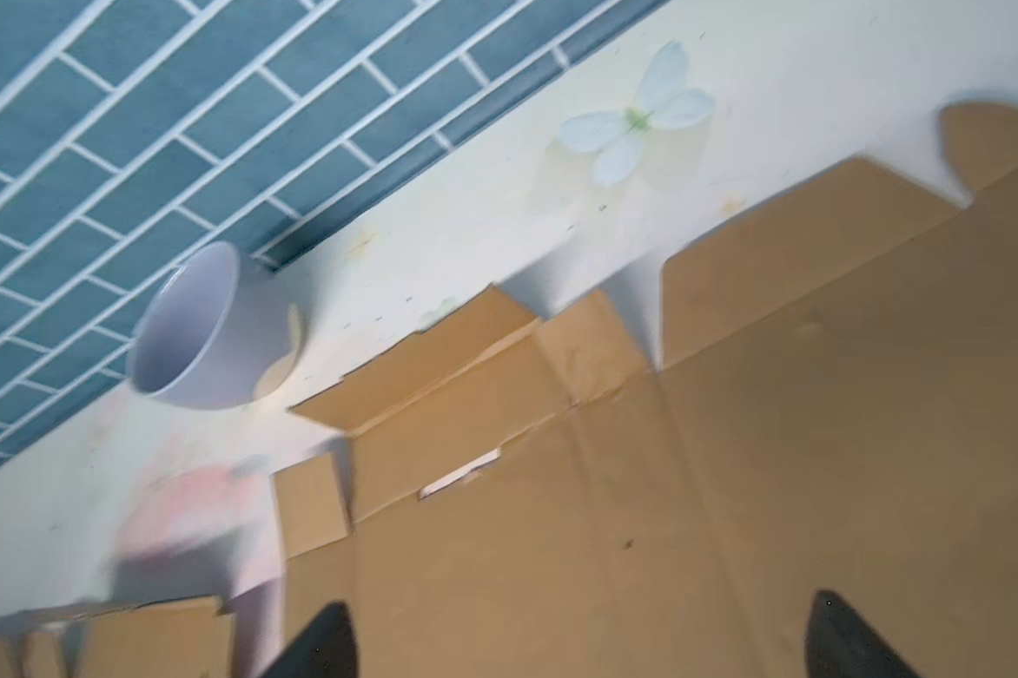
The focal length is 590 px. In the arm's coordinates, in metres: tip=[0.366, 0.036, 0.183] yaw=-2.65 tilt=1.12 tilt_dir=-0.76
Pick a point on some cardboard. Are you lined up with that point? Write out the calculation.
Cardboard: at (985, 416)
Spot straight below the gripper: (826, 658)
Gap right in the image ≈ 0.076 m
Gap up in the image ≈ 0.075 m
Image right, in the arm's axes = (cos(yaw), sin(yaw)) = (cos(-2.65), sin(-2.65)) = (-0.882, -0.472)
Image up, in the arm's axes = (-sin(yaw), cos(yaw)) = (0.472, -0.882)
Move = gap right × image right + gap up × image up = 0.076 × (-0.882, -0.472) + 0.075 × (0.472, -0.882) = (-0.032, -0.102) m
Goal = tip + move = (0.366, 0.036) + (-0.032, -0.102) = (0.334, -0.066) m
Distance to move = √((-0.032)² + (-0.102)²) = 0.107 m
Lined up (within 0.02 m)? 0.107 ≥ 0.02, so no
